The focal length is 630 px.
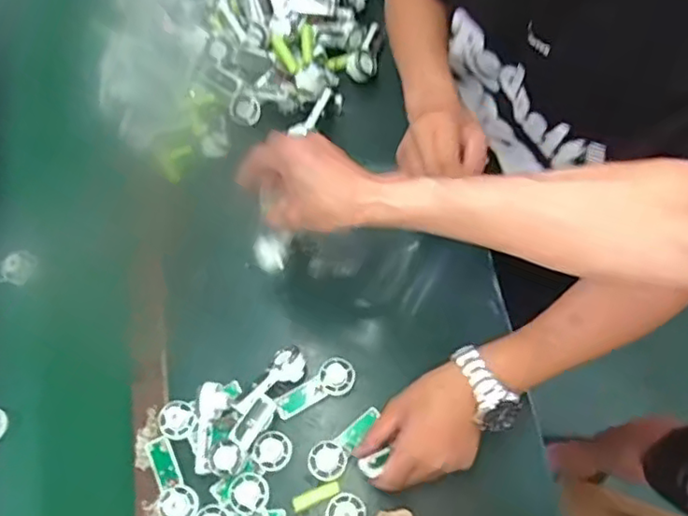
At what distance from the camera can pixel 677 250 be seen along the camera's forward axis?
0.404 metres

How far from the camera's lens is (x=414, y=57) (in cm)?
71.8

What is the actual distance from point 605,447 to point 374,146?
725 millimetres

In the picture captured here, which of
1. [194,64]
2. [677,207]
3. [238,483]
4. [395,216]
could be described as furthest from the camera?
[194,64]

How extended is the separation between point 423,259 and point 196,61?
1.199 feet

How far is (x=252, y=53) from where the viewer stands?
79.9cm

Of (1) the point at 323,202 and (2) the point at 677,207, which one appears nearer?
(2) the point at 677,207

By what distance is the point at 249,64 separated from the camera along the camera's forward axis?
2.681 feet

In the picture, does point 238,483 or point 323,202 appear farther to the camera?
point 238,483

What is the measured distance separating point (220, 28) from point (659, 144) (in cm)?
51.6

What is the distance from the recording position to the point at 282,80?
840mm

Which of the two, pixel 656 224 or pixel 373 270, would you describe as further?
pixel 373 270

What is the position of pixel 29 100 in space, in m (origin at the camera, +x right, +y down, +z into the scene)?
(-0.477, -0.239, 0.957)

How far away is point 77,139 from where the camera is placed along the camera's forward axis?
988 millimetres

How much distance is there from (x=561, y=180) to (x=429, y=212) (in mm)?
102

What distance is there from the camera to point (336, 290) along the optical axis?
0.820 metres

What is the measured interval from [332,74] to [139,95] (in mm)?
261

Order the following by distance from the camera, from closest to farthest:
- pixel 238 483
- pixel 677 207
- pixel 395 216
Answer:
pixel 677 207, pixel 395 216, pixel 238 483

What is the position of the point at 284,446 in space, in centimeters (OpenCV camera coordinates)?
(-6.4, 20.2, 67.6)

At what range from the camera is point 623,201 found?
16.70 inches

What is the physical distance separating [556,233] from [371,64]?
492mm

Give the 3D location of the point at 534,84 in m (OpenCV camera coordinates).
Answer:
(0.191, -0.174, 0.635)

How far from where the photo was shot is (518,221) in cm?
46.5
